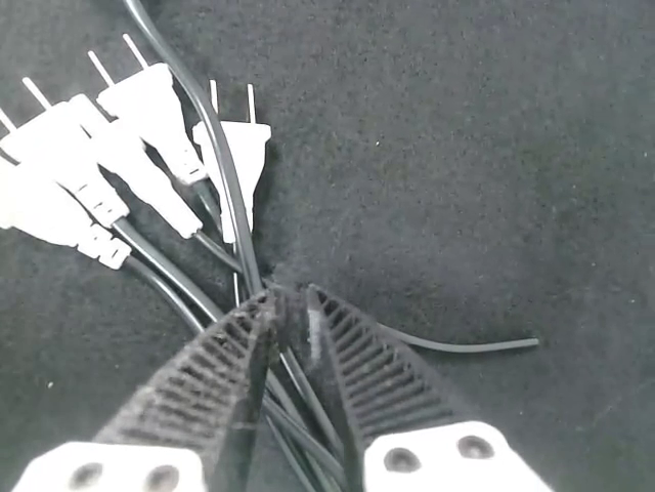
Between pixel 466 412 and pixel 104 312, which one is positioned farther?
pixel 104 312

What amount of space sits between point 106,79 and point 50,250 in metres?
0.060

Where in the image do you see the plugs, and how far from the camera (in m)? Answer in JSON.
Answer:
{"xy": [155, 108], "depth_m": 0.152}

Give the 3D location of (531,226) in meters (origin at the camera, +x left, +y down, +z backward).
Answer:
(-0.076, -0.005, -0.168)

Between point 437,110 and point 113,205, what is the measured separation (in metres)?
0.116

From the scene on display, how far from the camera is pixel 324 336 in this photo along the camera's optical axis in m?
0.110

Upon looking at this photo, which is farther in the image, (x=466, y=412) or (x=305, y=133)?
(x=305, y=133)

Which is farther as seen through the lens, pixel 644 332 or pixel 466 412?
pixel 644 332

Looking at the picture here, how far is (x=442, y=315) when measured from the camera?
16.0 centimetres

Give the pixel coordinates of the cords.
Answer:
[230,193]

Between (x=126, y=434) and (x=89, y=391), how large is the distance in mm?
77

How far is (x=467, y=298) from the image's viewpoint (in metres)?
0.162

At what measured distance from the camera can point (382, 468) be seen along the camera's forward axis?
0.240 ft

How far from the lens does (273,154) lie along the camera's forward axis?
0.161 meters

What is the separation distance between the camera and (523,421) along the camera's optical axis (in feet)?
0.522

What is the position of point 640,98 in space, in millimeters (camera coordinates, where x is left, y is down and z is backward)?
(-123, -54, -179)

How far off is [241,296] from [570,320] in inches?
4.55

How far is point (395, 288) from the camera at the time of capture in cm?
16.0

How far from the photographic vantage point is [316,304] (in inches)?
4.74
